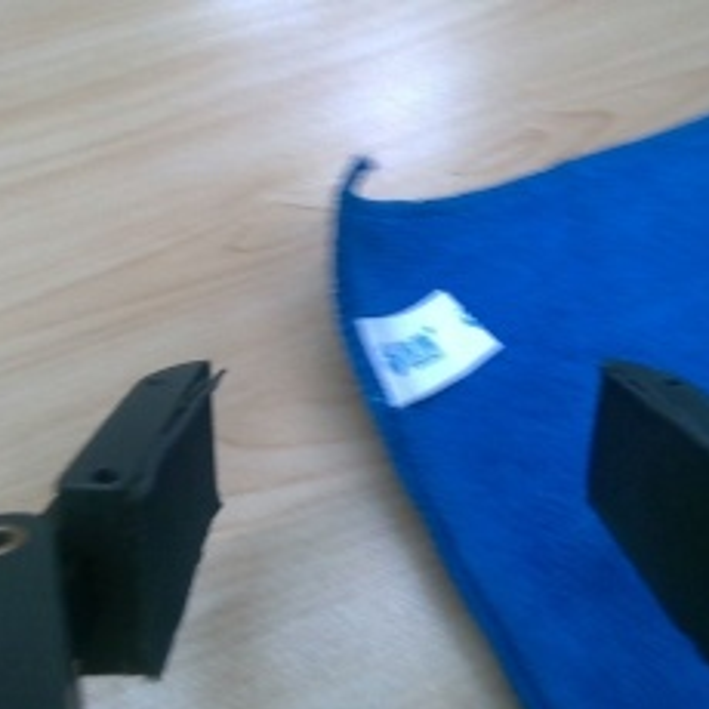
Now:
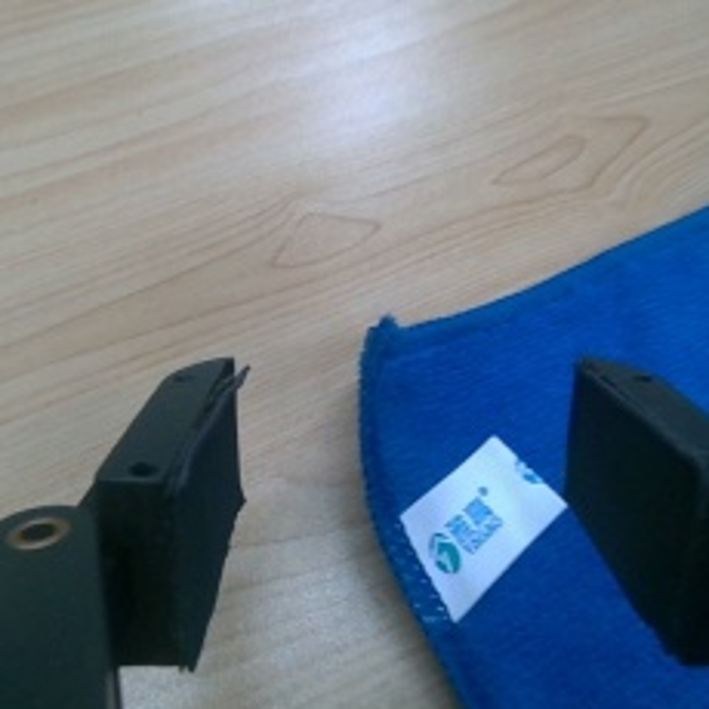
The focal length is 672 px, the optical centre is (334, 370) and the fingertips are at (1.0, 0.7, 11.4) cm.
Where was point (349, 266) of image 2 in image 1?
[303, 250]
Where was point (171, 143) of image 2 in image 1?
[148, 140]
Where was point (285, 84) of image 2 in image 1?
[262, 87]
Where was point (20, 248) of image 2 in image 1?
[0, 234]
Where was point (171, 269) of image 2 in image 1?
[136, 253]
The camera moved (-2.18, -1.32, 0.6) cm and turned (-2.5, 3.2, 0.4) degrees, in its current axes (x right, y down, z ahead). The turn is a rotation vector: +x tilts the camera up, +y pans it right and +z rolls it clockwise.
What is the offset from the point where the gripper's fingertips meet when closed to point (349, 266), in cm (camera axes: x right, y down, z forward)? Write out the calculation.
Match in image 1: (303, 250)
Lens distortion: small
Without the rotation = (303, 250) rotated by (2.5, -3.2, -0.4) degrees = (264, 219)
Shift in x = 264 − 349 = -85 px
Pixels from centre = 264 − 334 = -70 px
Depth = (focal length × move right − pixels from centre × move ahead) ÷ shift = (672 × (-2.18) − (-70) × 0.6) ÷ (-85) = (-1464.96 − (-42)) ÷ (-85) = -1422.96 ÷ (-85) = 16.7 cm
Right of the camera = (x − centre x) × depth ÷ focal length = (349 − 334) × 16.7 ÷ 672 = 0.4 cm
Down from the camera = (y − centre y) × depth ÷ focal length = (266 − 370) × 16.7 ÷ 672 = -2.6 cm
Offset = (right, down, depth) − fingertips = (0.4, -2.6, 16.7) − (1.0, 0.7, 11.4) = (-0.6, -3.3, 5.3) cm
Would closing now pinch that exact spot? no
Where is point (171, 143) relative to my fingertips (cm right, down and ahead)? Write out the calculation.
Match in image 1: (148, 140)
Lens distortion: small
Without the rotation = (148, 140) rotated by (2.5, -3.2, -0.4) degrees = (102, 104)
Shift in x = 102 − 171 = -69 px
Pixels from centre = 102 − 334 = -232 px
Depth = (focal length × move right − pixels from centre × move ahead) ÷ shift = (672 × (-2.18) − (-232) × 0.6) ÷ (-69) = (-1464.96 − (-139.2)) ÷ (-69) = -1325.76 ÷ (-69) = 19.2 cm
Right of the camera = (x − centre x) × depth ÷ focal length = (171 − 334) × 19.2 ÷ 672 = -4.7 cm
Down from the camera = (y − centre y) × depth ÷ focal length = (143 − 370) × 19.2 ÷ 672 = -6.5 cm
Offset = (right, down, depth) − fingertips = (-4.7, -6.5, 19.2) − (1.0, 0.7, 11.4) = (-5.7, -7.2, 7.8) cm
Would closing now pinch that exact spot? no
